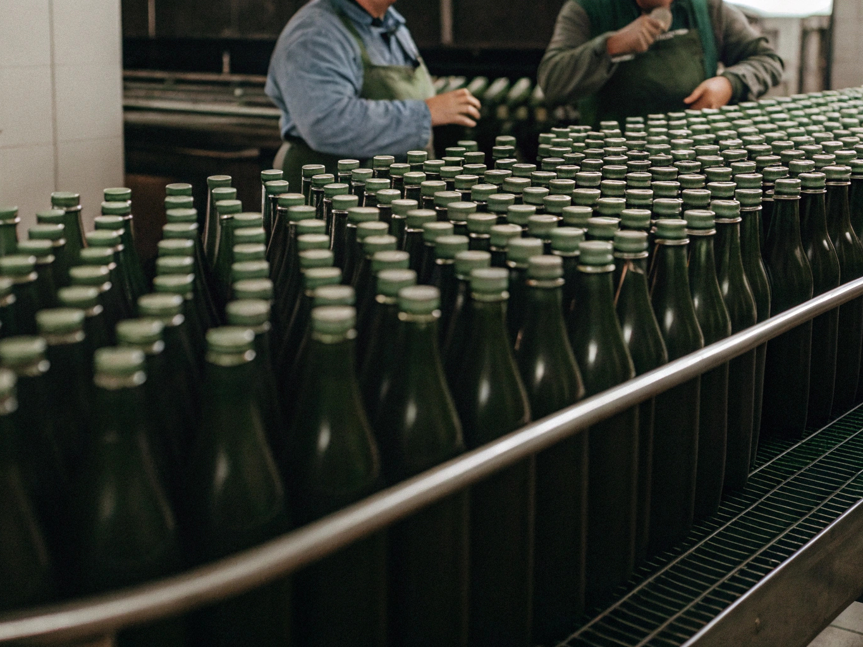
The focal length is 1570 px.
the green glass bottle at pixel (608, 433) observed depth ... 1.31m
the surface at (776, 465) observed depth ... 1.50m
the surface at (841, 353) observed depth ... 1.61m
